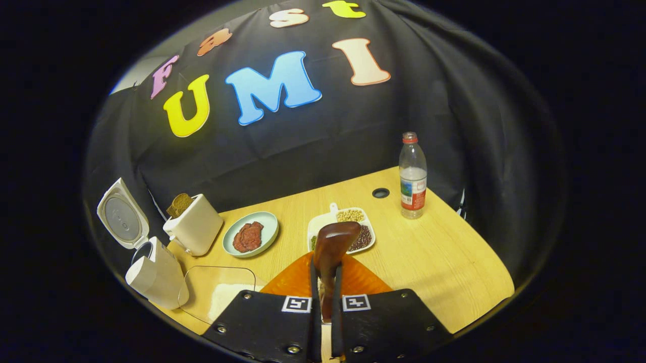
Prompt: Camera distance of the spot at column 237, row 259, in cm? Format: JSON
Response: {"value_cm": 37.2}

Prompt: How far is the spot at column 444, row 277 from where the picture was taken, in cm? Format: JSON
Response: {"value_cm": 18.0}

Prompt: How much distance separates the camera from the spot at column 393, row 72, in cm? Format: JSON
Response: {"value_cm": 43.6}

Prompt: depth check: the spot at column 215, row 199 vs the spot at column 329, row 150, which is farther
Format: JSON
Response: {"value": "spot at column 215, row 199"}

